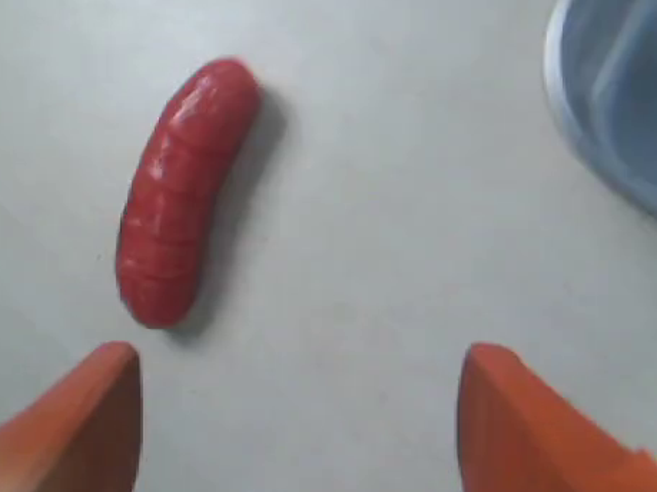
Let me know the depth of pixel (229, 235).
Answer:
About 24.5 centimetres.
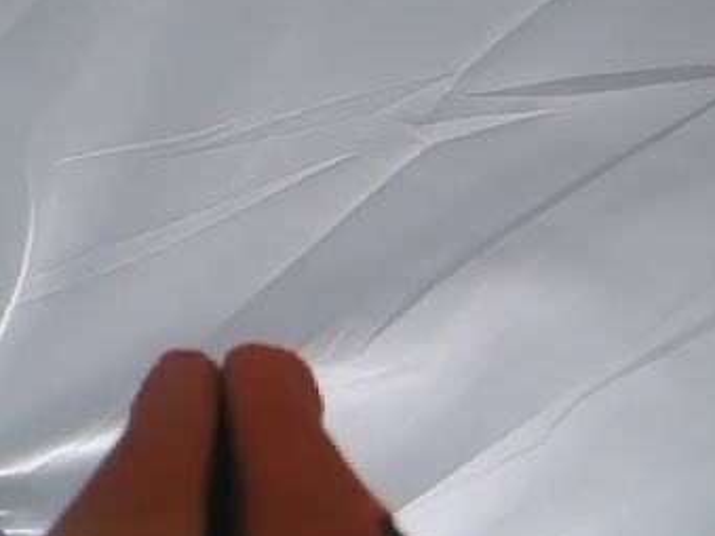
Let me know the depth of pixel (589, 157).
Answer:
About 77.5 centimetres.
